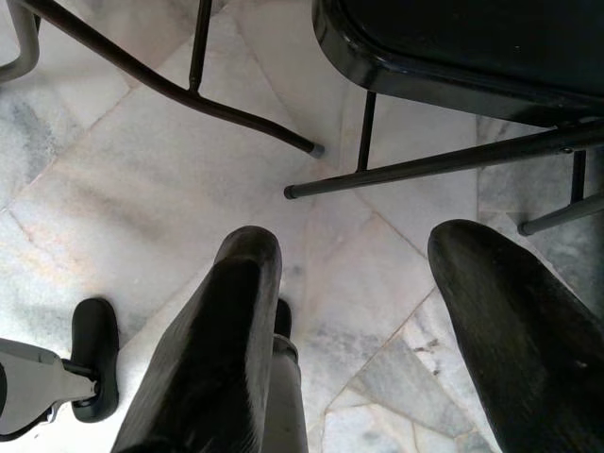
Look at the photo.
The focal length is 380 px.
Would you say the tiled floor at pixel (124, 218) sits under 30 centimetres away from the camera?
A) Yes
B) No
B) No

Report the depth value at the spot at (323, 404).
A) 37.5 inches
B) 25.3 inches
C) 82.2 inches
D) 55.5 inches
B) 25.3 inches

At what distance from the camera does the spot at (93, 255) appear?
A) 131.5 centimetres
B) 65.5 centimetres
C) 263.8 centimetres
B) 65.5 centimetres

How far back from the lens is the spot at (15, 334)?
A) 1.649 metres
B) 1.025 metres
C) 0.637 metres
C) 0.637 metres

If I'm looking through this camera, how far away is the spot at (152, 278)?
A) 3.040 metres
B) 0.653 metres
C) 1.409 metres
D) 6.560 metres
B) 0.653 metres

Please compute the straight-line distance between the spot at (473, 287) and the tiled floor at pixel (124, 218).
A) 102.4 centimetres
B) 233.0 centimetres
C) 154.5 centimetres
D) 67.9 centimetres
D) 67.9 centimetres

